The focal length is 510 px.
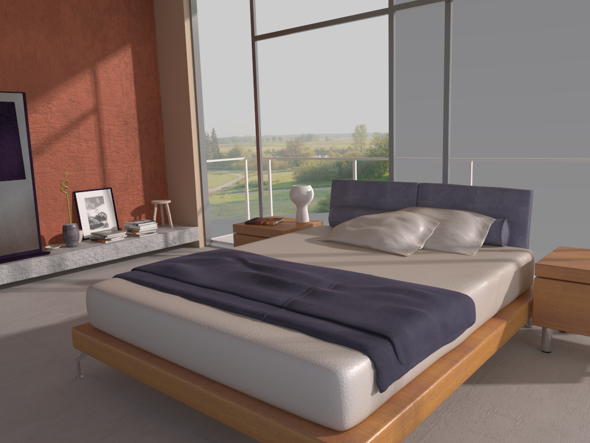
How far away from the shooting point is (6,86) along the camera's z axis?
5.12m

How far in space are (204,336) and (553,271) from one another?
206cm

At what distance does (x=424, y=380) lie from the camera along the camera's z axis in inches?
86.2

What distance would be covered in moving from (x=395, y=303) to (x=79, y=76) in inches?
191

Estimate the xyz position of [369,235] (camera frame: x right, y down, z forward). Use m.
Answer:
(0.51, 0.10, 3.54)

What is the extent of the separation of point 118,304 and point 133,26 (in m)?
4.55

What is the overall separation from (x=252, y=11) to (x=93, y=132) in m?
2.25

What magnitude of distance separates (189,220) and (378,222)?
3.45m

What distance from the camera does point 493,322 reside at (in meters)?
2.82

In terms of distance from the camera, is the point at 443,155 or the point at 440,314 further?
the point at 443,155

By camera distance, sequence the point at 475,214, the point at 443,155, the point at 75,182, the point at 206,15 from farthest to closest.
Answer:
the point at 206,15 > the point at 75,182 > the point at 443,155 > the point at 475,214

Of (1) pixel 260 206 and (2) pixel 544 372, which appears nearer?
(2) pixel 544 372

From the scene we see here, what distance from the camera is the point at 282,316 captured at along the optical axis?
2.21 metres

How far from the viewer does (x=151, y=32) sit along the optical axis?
6315 millimetres

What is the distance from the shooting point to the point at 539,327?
11.6 ft

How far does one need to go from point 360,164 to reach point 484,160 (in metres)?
19.5

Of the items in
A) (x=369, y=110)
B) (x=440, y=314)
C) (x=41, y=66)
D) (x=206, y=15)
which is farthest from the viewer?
(x=369, y=110)

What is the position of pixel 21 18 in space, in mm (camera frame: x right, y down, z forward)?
(-2772, -2060, 5181)

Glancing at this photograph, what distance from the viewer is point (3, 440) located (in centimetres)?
239

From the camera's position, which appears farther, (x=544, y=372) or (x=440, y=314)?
(x=544, y=372)

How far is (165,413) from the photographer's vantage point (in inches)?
102

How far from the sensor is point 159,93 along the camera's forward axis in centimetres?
648

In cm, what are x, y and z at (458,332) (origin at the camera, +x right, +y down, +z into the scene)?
(77, 52, 240)
